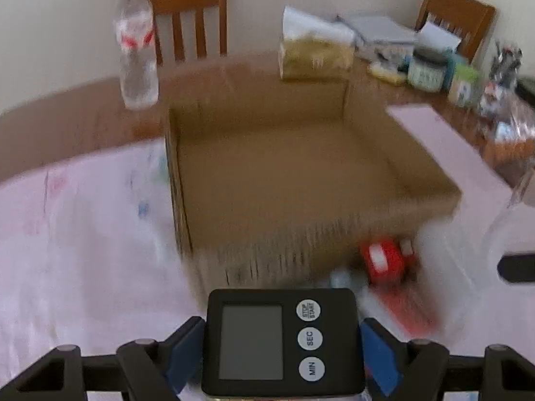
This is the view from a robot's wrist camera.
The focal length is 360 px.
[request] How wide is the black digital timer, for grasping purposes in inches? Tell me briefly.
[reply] Measured across, the black digital timer comes to 2.3in.
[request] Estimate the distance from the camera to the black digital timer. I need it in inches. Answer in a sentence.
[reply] The black digital timer appears at a camera distance of 5.1in.
